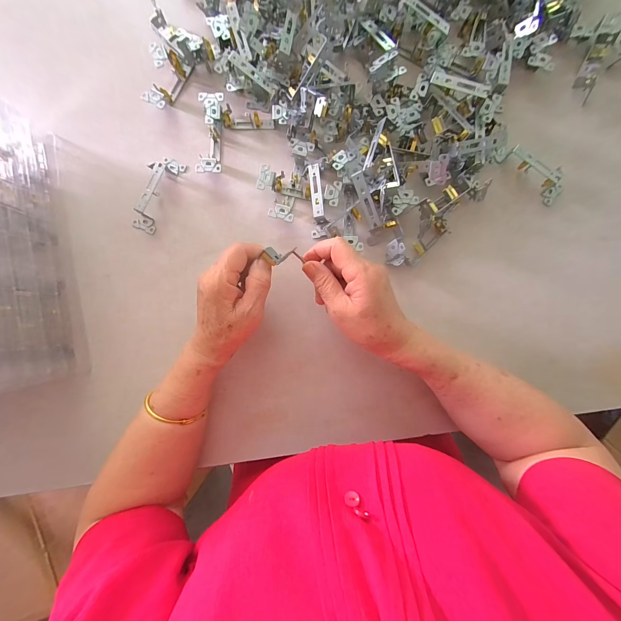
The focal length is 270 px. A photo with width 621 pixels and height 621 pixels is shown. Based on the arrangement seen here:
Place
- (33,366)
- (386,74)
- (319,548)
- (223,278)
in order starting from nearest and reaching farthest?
(319,548)
(223,278)
(33,366)
(386,74)

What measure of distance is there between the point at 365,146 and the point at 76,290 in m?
0.431

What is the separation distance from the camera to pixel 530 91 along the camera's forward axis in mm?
369

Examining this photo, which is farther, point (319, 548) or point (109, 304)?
point (109, 304)

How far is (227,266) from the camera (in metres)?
0.266

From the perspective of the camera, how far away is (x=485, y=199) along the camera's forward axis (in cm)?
36.2

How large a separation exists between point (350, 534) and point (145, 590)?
6.53 inches

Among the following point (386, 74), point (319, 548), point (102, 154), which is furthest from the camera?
point (102, 154)

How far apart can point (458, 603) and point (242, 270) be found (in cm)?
29.1

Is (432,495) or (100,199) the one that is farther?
(100,199)

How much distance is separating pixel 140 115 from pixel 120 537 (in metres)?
0.509

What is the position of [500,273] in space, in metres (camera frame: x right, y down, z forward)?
(0.255, -0.049, 0.362)

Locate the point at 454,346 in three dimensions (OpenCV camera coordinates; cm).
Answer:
(18.6, 4.6, 34.8)

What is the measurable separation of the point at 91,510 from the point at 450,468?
359 mm

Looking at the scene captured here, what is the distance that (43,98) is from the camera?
0.386m

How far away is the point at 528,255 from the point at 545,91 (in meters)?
0.228

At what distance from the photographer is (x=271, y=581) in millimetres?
183

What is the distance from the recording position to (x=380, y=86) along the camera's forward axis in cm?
34.4

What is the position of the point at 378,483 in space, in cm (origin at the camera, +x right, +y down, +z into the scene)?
(5.8, 14.6, 22.8)

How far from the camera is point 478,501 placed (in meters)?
0.206

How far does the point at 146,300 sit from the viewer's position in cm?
36.9

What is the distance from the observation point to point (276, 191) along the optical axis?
36.5 cm
